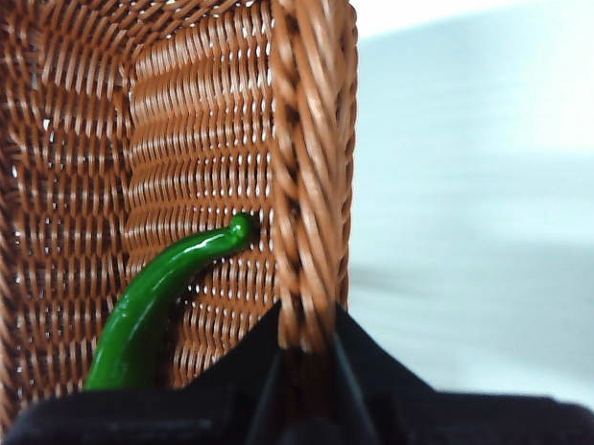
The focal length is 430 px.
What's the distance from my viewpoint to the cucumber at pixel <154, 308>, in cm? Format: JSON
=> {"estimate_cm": 19.1}
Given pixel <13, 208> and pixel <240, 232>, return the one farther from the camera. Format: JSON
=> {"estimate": "pixel <13, 208>"}
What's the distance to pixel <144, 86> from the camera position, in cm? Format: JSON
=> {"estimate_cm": 23.5}
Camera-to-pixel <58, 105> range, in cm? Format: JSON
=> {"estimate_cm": 23.0}
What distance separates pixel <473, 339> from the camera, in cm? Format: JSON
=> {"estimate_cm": 24.6}
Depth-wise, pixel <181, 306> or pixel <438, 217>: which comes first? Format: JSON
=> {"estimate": "pixel <181, 306>"}
